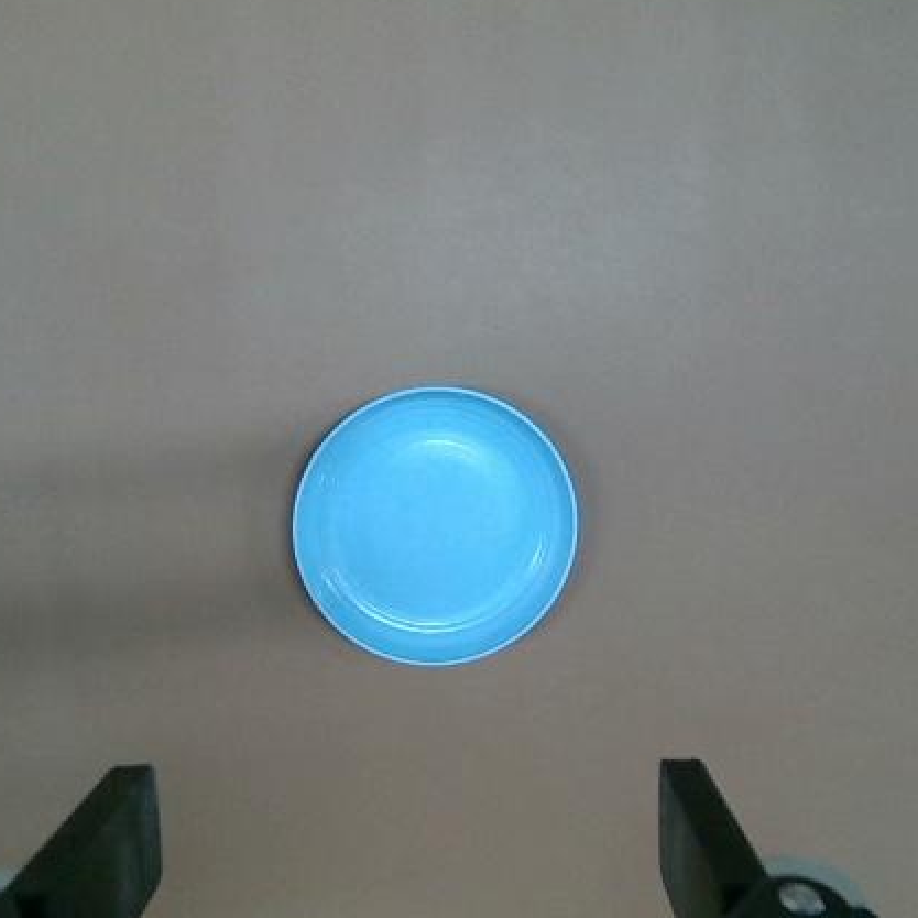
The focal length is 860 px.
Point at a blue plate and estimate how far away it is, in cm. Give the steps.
Location: (434, 531)
Edge pixels: (293, 526), (577, 526)
Apparent span = 577 - 293 = 284 px
Actual span ≈ 19.6 cm
Depth = focal length × actual span / apparent span = 860 × 19.6 / 284 = 59.4 cm
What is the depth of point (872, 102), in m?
0.592
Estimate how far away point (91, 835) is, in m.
0.123
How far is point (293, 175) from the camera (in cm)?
56.6
